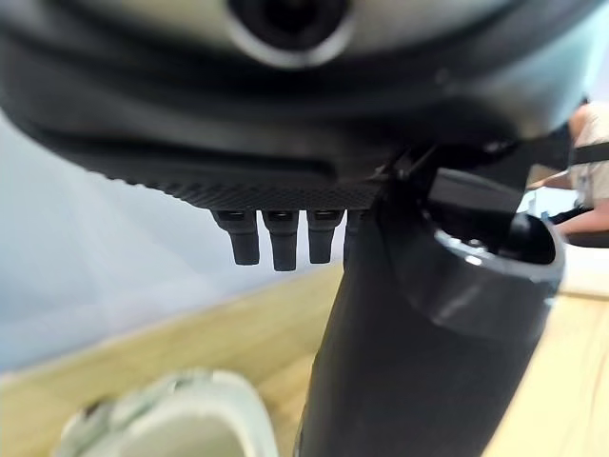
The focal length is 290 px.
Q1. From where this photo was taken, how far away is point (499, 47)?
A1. 4.1 centimeters

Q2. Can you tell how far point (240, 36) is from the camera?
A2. 3.7 centimeters

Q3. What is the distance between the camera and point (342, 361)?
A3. 7.1 centimeters

